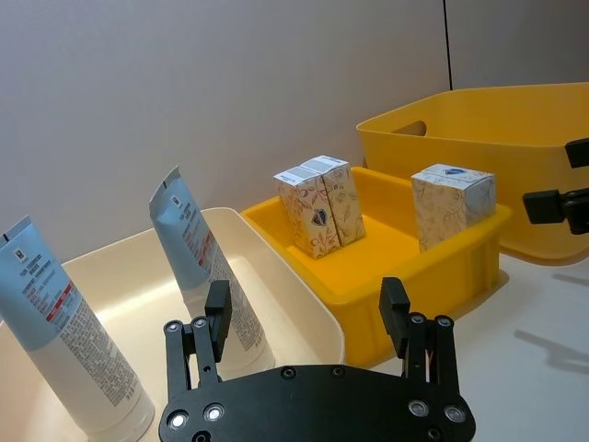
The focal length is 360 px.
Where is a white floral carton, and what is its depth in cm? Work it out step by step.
Position in the image: (453, 197)
Edges: (415, 209), (494, 198)
Size in pixels = sqrt((494 - 415)^2 + (209 - 198)^2) = 80 px
True size: about 6.6 cm
Depth = focal length * true size / size in pixels = 360 * 6.6 / 80 = 29.7 cm
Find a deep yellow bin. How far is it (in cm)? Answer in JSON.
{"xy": [443, 276], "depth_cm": 28.1}
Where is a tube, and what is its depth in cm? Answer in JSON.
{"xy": [46, 312], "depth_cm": 22.3}
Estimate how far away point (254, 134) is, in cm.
47.8
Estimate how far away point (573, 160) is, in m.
0.254
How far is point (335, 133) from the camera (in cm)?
52.3
